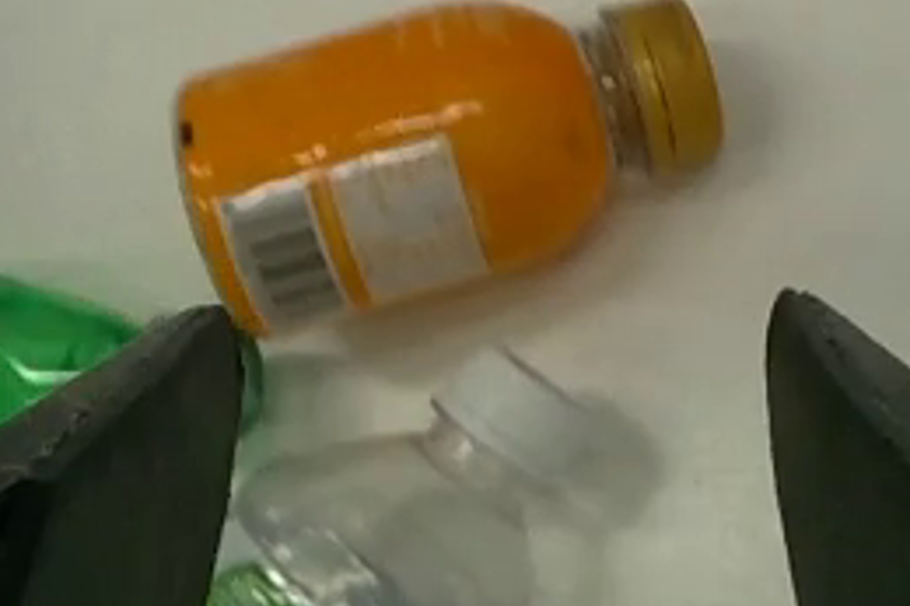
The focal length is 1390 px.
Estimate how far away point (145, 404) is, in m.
0.117
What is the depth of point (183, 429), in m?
0.131
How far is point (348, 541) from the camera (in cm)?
27.0
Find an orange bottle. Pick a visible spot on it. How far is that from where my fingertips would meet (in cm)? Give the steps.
Where the fingertips would meet: at (500, 336), depth ≈ 14.9 cm
Orange bottle: at (414, 155), depth ≈ 29.3 cm
Forward = object depth − fingertip depth = 29.3 − 14.9 = 14.4 cm
Right of the fingertips ≈ -2.3 cm
Down from the fingertips ≈ -1.9 cm
Straight-line distance = √(forward² + right² + down²) = √(14.4² + (-2.3)² + (-1.9)²) = 14.7 cm
